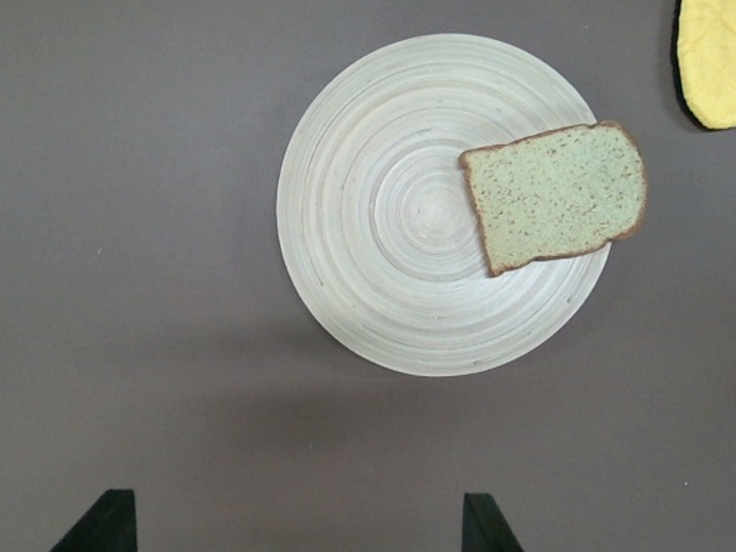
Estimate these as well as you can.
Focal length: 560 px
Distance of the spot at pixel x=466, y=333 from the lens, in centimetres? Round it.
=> 52 cm.
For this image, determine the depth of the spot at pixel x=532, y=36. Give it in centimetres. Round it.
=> 52 cm.
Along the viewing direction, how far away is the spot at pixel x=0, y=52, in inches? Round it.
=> 19 in.
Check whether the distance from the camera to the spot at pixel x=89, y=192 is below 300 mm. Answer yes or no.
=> No.
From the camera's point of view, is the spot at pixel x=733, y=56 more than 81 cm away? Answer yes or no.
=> No.
